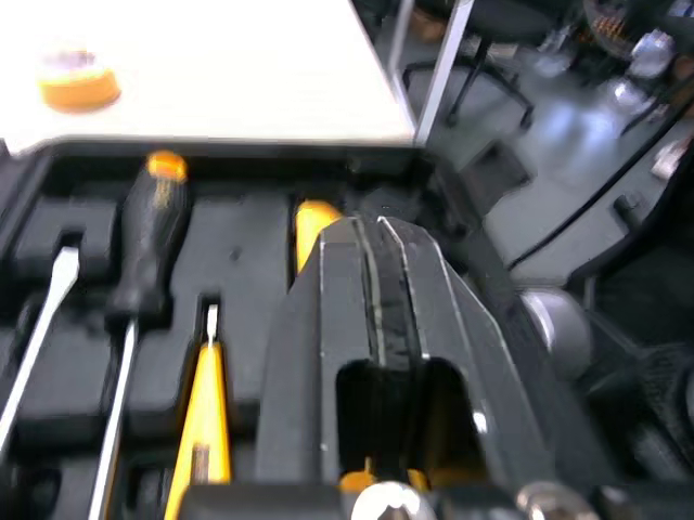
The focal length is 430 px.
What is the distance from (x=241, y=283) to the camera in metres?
0.16

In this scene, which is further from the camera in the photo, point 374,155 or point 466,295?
point 374,155

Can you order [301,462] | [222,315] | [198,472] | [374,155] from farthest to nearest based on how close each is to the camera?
[374,155], [222,315], [198,472], [301,462]

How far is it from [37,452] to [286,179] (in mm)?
139

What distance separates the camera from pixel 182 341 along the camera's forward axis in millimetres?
139

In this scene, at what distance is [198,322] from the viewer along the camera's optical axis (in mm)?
146

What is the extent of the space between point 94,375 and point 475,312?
0.12 meters

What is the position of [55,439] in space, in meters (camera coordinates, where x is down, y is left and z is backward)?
(0.050, 0.081, -0.116)

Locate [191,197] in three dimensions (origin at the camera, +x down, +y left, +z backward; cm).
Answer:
(-2.8, 7.1, -19.1)

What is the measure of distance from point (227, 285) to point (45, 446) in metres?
0.07

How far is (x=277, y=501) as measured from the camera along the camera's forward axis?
0.158 ft

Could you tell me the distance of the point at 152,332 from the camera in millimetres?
140

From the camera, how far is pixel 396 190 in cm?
21.1

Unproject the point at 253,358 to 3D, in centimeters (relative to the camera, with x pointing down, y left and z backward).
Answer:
(3.2, 3.0, -13.6)

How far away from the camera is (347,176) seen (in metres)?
0.20

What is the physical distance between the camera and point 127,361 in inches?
5.18

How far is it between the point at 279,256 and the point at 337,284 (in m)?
0.11

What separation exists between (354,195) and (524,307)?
0.305 ft

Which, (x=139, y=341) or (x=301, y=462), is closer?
(x=301, y=462)

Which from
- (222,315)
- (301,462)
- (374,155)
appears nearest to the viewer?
(301,462)

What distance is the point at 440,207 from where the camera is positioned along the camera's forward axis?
0.672ft

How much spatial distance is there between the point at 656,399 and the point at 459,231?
0.17 metres

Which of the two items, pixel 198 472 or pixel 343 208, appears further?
pixel 343 208
